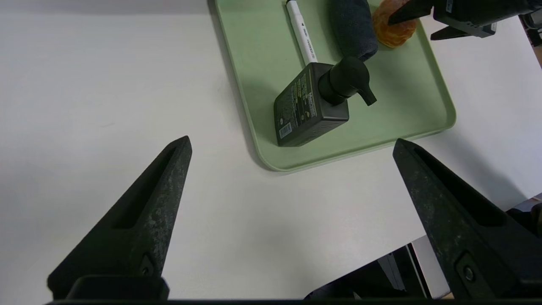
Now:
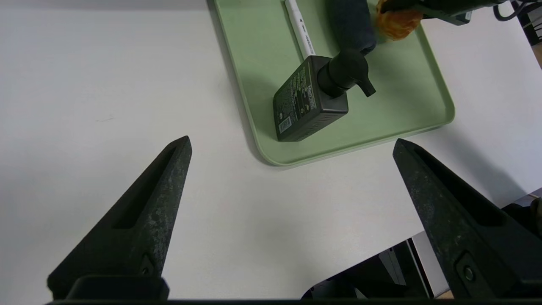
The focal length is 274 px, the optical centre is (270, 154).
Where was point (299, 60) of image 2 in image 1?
[300, 65]
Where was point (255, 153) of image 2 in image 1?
[255, 158]
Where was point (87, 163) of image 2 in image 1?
[87, 169]
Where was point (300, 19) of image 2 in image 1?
[302, 23]
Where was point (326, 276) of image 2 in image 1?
[325, 281]
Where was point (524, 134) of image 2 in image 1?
[525, 139]
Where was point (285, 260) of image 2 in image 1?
[284, 266]
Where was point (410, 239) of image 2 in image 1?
[409, 245]
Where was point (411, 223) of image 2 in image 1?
[412, 228]
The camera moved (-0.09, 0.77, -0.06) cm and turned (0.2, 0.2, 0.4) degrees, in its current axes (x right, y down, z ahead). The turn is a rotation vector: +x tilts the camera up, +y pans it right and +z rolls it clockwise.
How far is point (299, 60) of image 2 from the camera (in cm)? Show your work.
In image 1: (300, 65)
Lens distortion: small
With the camera's turn undone = (300, 65) rotated by (-0.2, -0.2, -0.4) degrees = (298, 66)
Parallax in y = 66 − 60 = 6 px, too small to triangulate
Depth ≈ 38.7 cm
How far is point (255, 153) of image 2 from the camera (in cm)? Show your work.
In image 1: (255, 158)
Lens distortion: small
With the camera's turn undone = (255, 158) rotated by (-0.2, -0.2, -0.4) degrees = (254, 159)
Parallax in y = 159 − 153 = 6 px, too small to triangulate
Depth ≈ 33.0 cm
